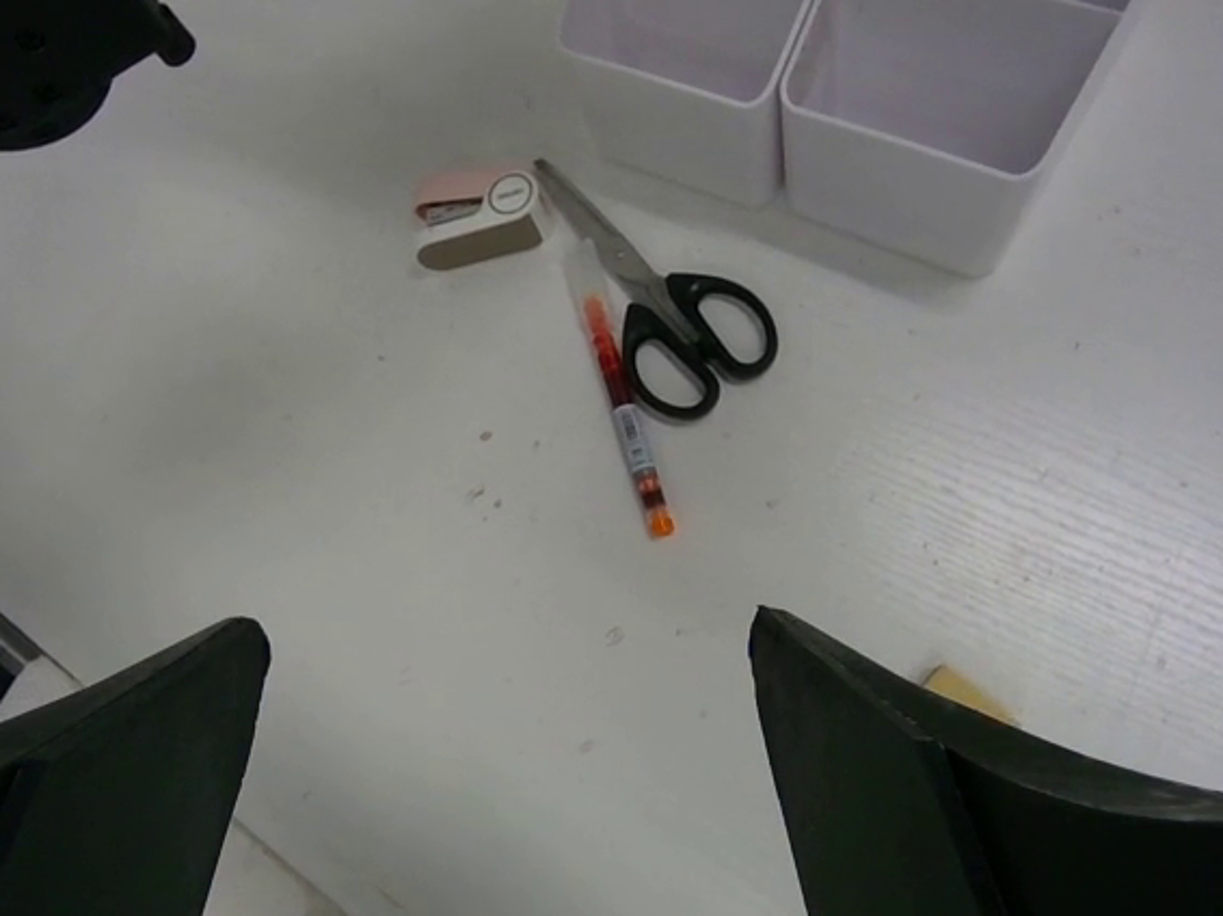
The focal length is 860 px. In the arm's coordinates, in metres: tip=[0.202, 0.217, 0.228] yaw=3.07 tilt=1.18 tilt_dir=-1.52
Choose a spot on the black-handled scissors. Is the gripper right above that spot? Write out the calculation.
Black-handled scissors: at (664, 318)
Where the gripper would land: (673, 716)
Offset right in the picture ≈ 0.007 m
Offset up in the picture ≈ 0.169 m
Picture right, in the arm's axes = (cos(yaw), sin(yaw)) = (cos(3.07), sin(3.07)) = (-0.997, 0.072)
Picture up, in the arm's axes = (-sin(yaw), cos(yaw)) = (-0.072, -0.997)
Move = offset right × picture right + offset up × picture up = 0.007 × (-0.997, 0.072) + 0.169 × (-0.072, -0.997) = (-0.019, -0.168) m
Goal = tip + move = (0.202, 0.217) + (-0.019, -0.168) = (0.183, 0.049) m
Distance to move = √((-0.019)² + (-0.168)²) = 0.169 m
Lined up (within 0.02 m)? 0.169 ≥ 0.02, so no
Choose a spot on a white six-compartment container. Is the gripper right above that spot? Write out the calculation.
White six-compartment container: at (912, 119)
Where the gripper would land: (673, 716)
Offset right in the picture ≈ 0.115 m
Offset up in the picture ≈ 0.230 m
Picture right, in the arm's axes = (cos(yaw), sin(yaw)) = (cos(3.07), sin(3.07)) = (-0.997, 0.072)
Picture up, in the arm's axes = (-sin(yaw), cos(yaw)) = (-0.072, -0.997)
Move = offset right × picture right + offset up × picture up = 0.115 × (-0.997, 0.072) + 0.230 × (-0.072, -0.997) = (-0.131, -0.221) m
Goal = tip + move = (0.202, 0.217) + (-0.131, -0.221) = (0.071, -0.004) m
Distance to move = √((-0.131)² + (-0.221)²) = 0.257 m
Lined up (within 0.02 m)? 0.257 ≥ 0.02, so no
